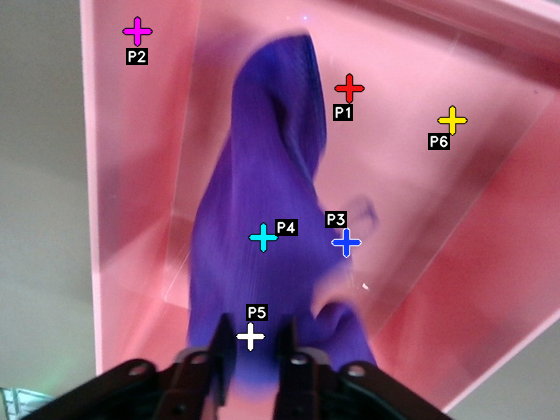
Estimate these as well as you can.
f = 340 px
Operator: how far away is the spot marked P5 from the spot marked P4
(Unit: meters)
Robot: 0.042m
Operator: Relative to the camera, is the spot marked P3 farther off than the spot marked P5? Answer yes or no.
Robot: yes
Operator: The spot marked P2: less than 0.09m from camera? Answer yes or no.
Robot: no
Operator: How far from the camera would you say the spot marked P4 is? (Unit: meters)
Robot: 0.146m
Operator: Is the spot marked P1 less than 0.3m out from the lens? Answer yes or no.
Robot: yes
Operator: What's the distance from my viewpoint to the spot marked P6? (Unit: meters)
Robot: 0.220m
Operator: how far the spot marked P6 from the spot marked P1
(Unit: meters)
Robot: 0.071m
